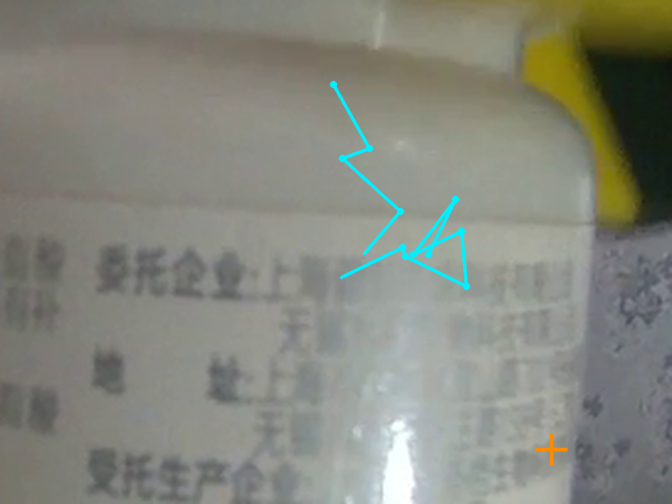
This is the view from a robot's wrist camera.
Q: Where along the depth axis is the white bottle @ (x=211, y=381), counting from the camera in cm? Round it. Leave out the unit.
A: 5
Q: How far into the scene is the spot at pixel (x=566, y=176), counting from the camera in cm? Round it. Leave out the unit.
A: 6
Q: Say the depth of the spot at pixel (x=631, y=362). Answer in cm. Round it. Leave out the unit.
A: 64
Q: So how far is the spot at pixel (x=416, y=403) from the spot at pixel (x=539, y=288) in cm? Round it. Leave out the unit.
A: 1
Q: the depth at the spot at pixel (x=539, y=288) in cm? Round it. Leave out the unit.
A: 6
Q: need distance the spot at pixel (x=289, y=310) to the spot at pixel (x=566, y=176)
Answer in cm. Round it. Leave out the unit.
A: 2
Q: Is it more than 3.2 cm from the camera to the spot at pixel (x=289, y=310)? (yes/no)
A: yes
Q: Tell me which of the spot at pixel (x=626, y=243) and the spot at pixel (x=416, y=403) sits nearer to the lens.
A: spot at pixel (x=416, y=403)
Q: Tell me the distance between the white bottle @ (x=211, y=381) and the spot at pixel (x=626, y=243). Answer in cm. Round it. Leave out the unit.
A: 60
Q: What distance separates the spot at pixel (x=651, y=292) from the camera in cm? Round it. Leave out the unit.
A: 63
